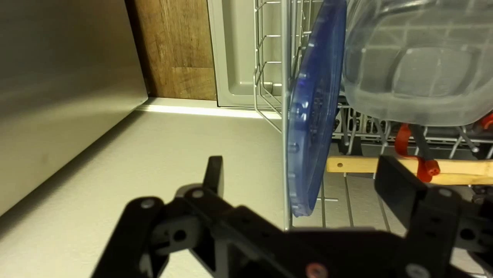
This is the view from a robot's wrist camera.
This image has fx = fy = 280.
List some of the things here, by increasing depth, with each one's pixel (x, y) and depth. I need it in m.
1. clear plastic container: [428, 62]; 0.251 m
2. wooden utensil: [453, 172]; 0.312 m
3. stainless steel appliance: [70, 71]; 0.621 m
4. white wire dish rack: [273, 80]; 0.691 m

